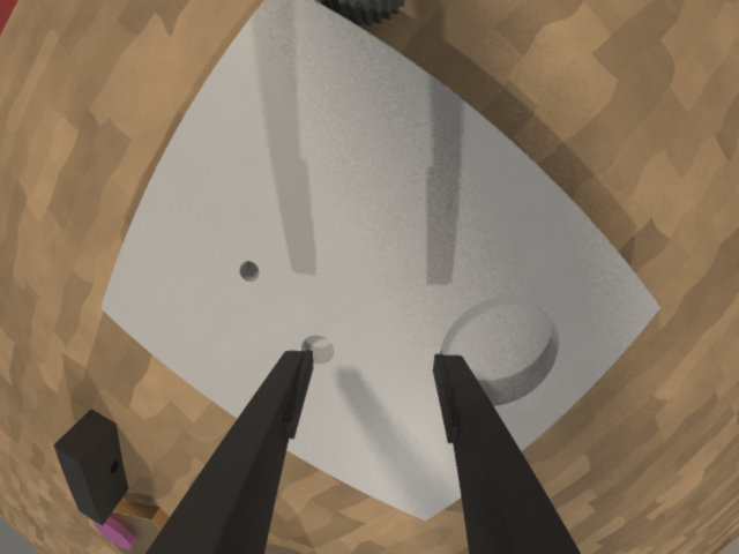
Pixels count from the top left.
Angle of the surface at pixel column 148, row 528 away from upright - 90°
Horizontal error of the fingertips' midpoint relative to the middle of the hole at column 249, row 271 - 54 mm
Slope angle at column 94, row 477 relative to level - 90°
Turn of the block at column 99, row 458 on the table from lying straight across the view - 72°
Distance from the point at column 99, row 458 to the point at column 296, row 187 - 246 mm
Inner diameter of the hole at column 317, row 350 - 13 mm
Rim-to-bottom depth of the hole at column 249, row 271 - 7 mm
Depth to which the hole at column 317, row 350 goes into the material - 5 mm
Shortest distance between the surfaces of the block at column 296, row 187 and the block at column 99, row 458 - 122 mm
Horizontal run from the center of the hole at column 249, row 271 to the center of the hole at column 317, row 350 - 41 mm
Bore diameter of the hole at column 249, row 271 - 8 mm
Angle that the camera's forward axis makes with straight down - 17°
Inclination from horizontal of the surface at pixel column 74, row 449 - 90°
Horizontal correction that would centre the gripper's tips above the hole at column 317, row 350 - 25 mm
